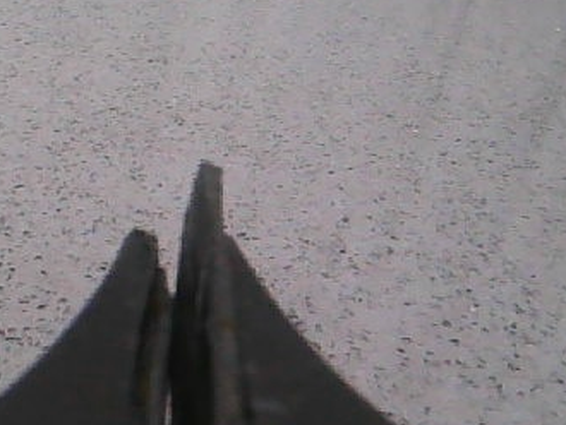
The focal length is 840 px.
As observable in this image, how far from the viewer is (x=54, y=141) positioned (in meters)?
0.309

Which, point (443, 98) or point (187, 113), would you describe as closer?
point (187, 113)

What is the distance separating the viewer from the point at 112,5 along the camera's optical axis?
44.9 centimetres

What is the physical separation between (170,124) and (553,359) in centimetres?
16.4

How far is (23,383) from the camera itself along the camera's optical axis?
0.079 meters

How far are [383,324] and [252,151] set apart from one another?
0.102m

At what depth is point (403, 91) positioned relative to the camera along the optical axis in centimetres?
41.1

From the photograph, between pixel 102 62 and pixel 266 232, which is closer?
pixel 266 232

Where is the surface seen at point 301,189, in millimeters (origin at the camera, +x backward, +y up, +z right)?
(-312, 9, 7)

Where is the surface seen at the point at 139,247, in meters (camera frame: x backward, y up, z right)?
(-0.117, -0.005, -0.020)

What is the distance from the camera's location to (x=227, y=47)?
42.5 cm

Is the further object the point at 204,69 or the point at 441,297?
the point at 204,69

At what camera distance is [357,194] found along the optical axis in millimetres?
316

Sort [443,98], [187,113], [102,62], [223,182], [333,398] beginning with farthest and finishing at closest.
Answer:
[443,98]
[102,62]
[187,113]
[223,182]
[333,398]

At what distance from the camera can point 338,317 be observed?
0.253 m

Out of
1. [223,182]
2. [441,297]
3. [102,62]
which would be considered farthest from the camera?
[102,62]

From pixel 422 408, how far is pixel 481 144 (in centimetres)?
17.2

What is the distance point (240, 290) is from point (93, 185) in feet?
0.645

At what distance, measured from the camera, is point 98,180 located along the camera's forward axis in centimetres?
29.2

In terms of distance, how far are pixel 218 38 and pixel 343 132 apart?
0.109m

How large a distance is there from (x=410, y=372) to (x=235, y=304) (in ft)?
0.493

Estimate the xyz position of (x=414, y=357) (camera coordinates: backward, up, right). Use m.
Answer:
(-0.245, -0.039, 0.035)

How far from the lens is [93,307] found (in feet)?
0.321
